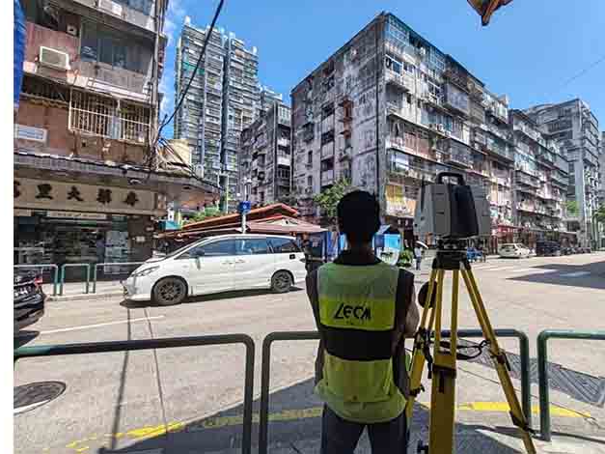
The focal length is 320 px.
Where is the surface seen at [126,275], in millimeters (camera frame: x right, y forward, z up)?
(-6566, 12339, -1829)

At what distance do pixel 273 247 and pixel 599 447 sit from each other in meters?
7.30

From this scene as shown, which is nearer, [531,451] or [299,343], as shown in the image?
[531,451]

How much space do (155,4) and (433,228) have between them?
55.3 ft

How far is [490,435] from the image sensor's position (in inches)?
89.5

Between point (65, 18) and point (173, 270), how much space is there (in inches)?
461

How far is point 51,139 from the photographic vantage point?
1183 centimetres

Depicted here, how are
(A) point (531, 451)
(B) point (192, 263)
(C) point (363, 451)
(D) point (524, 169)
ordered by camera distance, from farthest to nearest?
(D) point (524, 169) → (B) point (192, 263) → (C) point (363, 451) → (A) point (531, 451)

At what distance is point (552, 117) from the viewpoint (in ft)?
173

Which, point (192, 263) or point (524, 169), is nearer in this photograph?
point (192, 263)

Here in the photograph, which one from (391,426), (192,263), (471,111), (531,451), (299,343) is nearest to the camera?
(391,426)

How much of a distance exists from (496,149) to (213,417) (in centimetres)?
4101

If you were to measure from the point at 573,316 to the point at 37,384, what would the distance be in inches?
334

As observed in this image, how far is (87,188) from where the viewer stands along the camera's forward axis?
39.9 ft

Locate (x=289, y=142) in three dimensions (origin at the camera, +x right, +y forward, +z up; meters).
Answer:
(-1.47, 39.04, 10.25)

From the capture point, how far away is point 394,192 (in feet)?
83.7

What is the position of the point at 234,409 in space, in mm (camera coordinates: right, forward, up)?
(-587, 2838, -1593)

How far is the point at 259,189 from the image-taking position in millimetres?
41761

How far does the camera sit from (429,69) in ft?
91.6

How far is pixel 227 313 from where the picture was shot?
6.39 meters

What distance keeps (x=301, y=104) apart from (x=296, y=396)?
115 feet

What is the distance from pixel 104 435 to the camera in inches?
97.8

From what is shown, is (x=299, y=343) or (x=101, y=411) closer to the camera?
(x=101, y=411)
